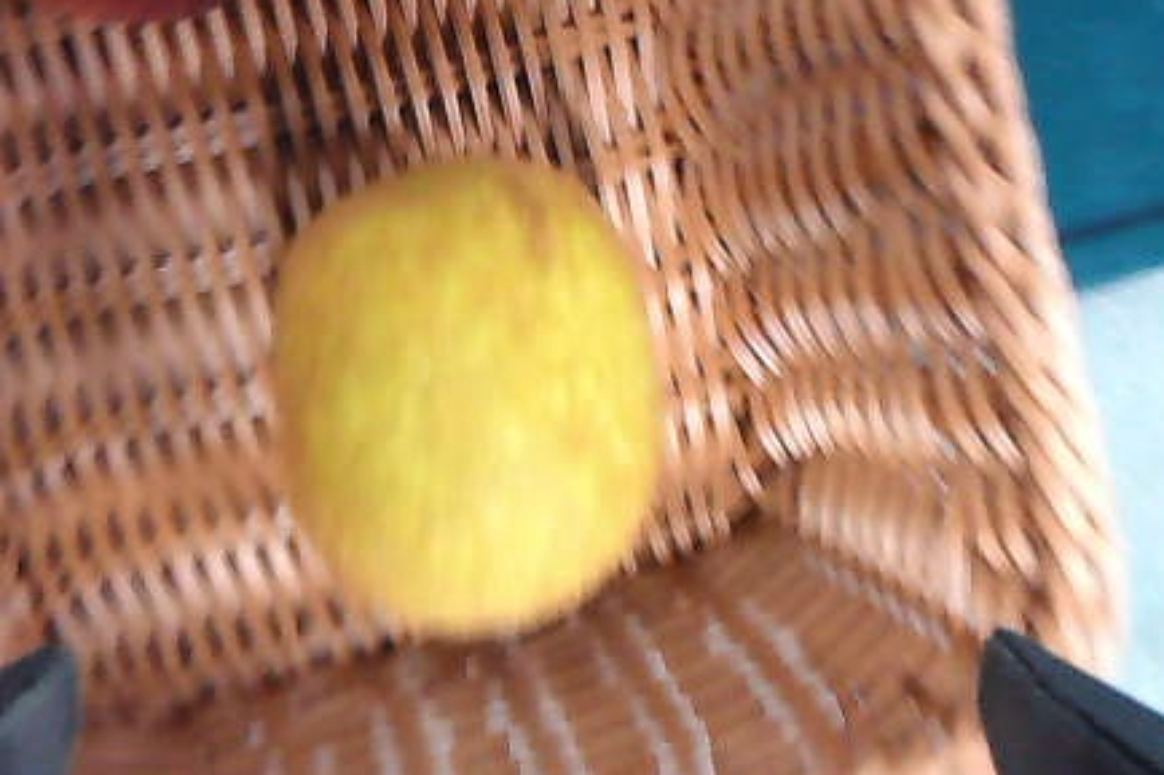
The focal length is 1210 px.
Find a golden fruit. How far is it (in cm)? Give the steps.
Pixel: (470, 392)
Edge pixels: (435, 164), (502, 634)
Apparent span = √((502 - 435)² + (634 - 164)²) = 475 px
Real span ≈ 6.8 cm
Depth = focal length × real span / apparent span = 1210 × 6.8 / 475 = 17.3 cm
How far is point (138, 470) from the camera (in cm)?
20.6
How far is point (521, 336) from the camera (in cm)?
16.7
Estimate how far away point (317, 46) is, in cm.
20.4
